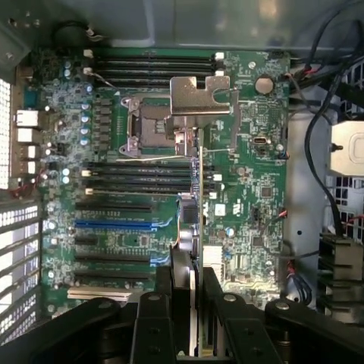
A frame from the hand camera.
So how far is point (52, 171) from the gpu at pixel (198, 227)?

259 millimeters

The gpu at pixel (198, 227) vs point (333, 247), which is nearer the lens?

the gpu at pixel (198, 227)

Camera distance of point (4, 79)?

292 millimeters

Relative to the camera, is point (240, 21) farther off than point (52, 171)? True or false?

false

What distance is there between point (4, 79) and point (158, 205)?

209 millimeters

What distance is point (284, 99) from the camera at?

350 millimeters

